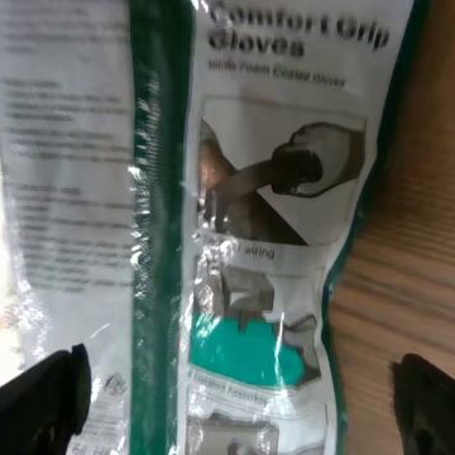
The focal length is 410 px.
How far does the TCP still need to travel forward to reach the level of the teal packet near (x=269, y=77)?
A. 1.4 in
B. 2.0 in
B. 2.0 in
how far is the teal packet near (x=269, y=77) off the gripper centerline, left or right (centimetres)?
right 1.1 cm
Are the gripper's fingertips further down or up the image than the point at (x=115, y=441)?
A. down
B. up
B. up
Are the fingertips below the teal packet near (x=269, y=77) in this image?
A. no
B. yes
B. yes
